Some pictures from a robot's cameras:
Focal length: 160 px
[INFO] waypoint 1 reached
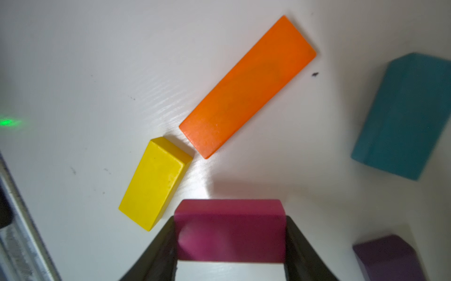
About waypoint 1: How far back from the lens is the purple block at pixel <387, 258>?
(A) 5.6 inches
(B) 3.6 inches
(B) 3.6 inches
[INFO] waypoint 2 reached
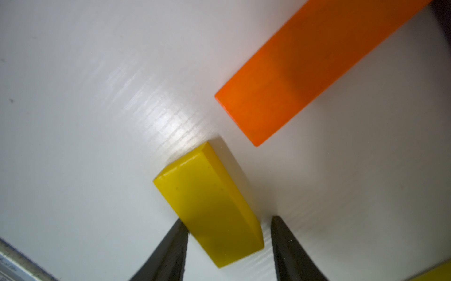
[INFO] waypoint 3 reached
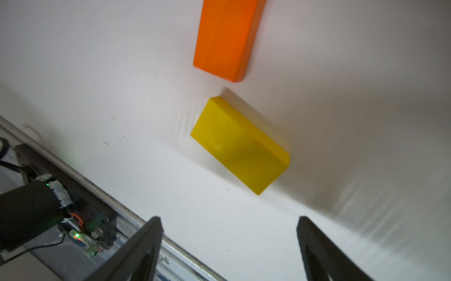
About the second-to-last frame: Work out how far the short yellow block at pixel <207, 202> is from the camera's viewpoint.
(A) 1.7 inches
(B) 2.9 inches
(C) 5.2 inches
(B) 2.9 inches
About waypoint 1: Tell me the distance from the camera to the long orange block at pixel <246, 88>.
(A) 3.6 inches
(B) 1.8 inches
(A) 3.6 inches
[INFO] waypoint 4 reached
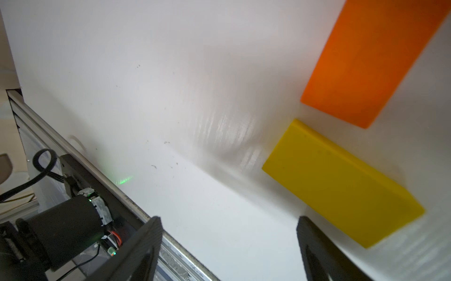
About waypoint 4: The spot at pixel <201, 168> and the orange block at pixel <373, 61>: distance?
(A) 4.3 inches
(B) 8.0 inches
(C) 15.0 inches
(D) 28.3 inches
(A) 4.3 inches
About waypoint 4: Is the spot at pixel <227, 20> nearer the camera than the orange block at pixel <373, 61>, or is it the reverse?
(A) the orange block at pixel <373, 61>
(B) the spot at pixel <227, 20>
(A) the orange block at pixel <373, 61>
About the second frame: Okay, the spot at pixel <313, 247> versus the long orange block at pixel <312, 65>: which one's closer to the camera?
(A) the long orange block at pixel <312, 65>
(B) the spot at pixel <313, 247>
(A) the long orange block at pixel <312, 65>
